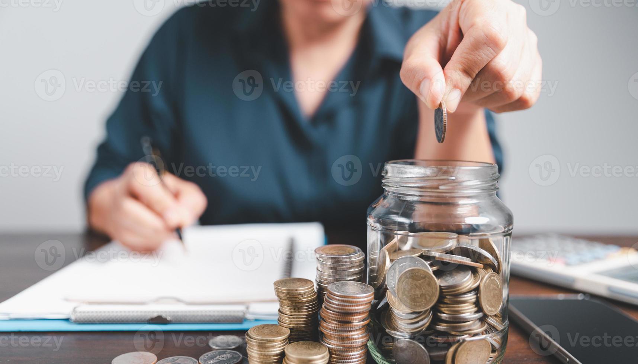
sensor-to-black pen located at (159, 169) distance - 57 cm
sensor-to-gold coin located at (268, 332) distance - 29 cm
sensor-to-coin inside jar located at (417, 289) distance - 28 cm
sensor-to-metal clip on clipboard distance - 35 cm
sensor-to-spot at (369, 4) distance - 77 cm
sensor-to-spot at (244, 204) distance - 74 cm
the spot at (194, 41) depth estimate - 77 cm
